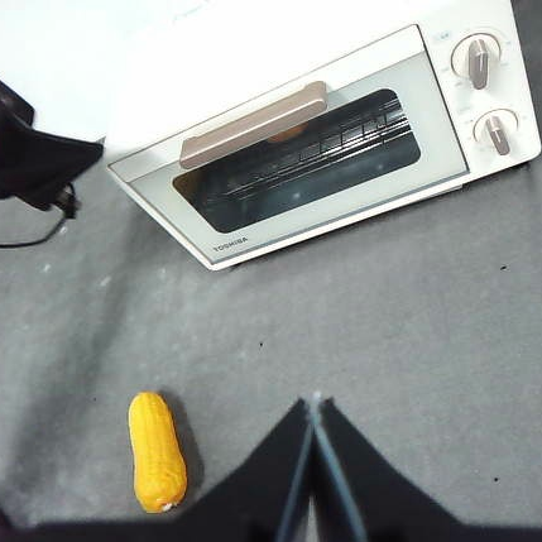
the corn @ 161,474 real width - 4.1 cm
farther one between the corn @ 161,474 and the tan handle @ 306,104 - The corn
